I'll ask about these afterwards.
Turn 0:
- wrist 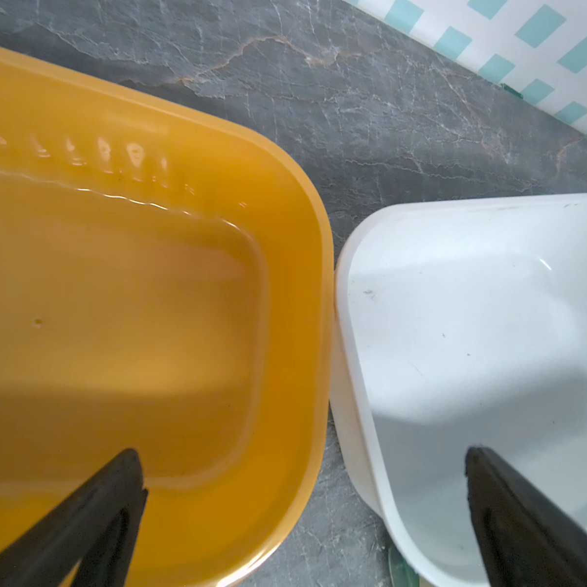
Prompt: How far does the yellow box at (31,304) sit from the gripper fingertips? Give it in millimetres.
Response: Approx. 146 mm

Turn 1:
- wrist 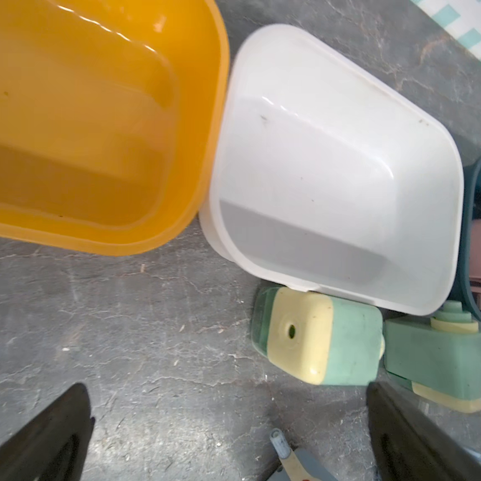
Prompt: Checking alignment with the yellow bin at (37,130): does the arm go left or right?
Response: Left

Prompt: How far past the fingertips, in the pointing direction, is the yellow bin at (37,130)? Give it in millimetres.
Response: Approx. 131 mm

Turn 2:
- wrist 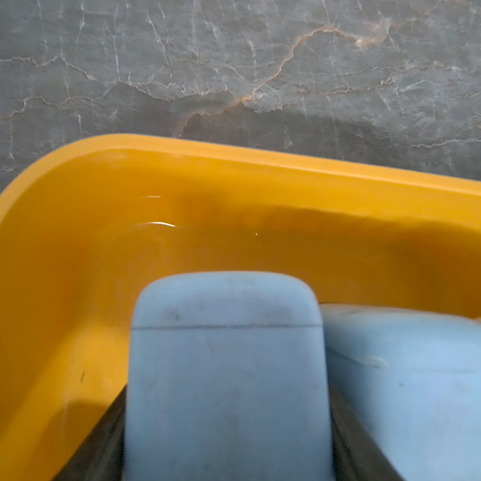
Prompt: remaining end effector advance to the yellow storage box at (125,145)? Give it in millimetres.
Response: Approx. 47 mm

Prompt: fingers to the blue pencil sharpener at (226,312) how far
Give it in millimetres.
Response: Approx. 43 mm

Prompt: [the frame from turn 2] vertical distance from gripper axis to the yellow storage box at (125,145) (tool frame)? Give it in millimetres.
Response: 71 mm up

